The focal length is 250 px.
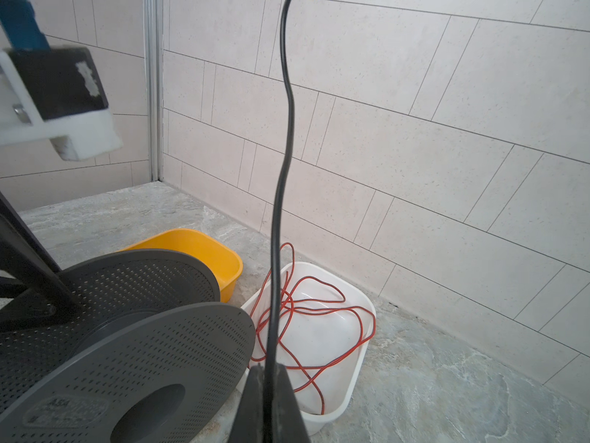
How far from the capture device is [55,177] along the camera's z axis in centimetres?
54.1

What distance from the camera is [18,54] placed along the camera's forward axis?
0.311 feet

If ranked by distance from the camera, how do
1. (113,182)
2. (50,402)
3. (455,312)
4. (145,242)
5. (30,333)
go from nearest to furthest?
(50,402) < (30,333) < (145,242) < (455,312) < (113,182)

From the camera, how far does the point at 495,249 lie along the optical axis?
0.477m

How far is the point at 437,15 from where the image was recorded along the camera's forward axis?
42.8 centimetres

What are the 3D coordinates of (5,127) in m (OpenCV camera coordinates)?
(-0.124, -0.038, 0.096)

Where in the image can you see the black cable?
(282, 172)

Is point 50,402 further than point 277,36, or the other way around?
point 277,36

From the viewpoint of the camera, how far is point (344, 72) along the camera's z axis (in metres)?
0.499

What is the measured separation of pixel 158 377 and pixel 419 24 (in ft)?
1.840

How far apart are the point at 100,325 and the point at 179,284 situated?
0.065 meters

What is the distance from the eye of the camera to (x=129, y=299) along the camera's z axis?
0.186 meters

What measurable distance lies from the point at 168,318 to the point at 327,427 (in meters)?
0.269

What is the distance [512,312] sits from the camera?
1.611ft

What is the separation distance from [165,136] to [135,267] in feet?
2.225

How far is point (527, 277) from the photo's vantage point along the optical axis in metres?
0.469

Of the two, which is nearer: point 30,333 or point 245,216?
point 30,333

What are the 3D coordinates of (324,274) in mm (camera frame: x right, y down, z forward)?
(50, 93, 459)
